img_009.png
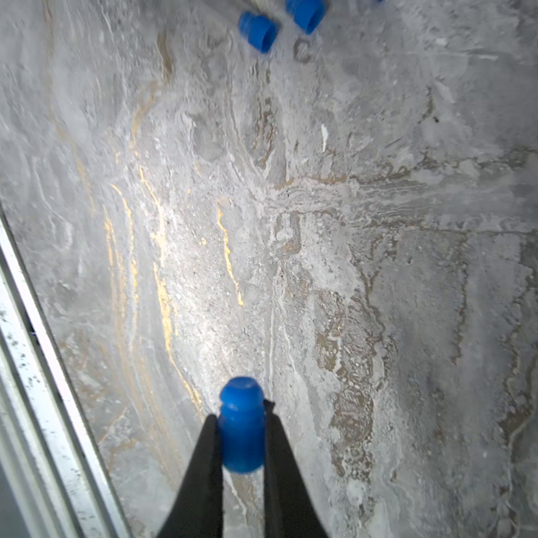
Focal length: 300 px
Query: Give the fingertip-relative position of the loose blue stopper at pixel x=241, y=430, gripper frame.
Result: left 0.003 metres, up 0.011 metres and back 0.006 metres
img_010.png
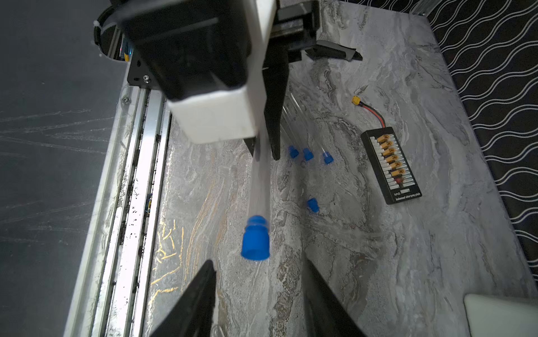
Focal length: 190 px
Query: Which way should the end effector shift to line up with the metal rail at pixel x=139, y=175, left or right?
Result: left
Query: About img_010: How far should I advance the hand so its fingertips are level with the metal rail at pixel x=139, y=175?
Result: 0.202 metres
